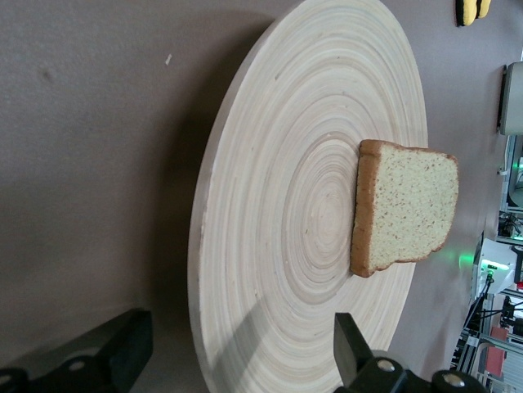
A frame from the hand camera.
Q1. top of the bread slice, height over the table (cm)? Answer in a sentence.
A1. It reaches 6.4 centimeters.

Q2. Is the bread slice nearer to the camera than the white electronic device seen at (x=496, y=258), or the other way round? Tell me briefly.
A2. the bread slice

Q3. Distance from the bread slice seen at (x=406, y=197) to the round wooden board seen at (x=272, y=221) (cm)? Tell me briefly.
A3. Best guess: 15.8 centimeters.

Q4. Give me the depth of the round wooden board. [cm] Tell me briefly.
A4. Close to 18.6 centimeters.

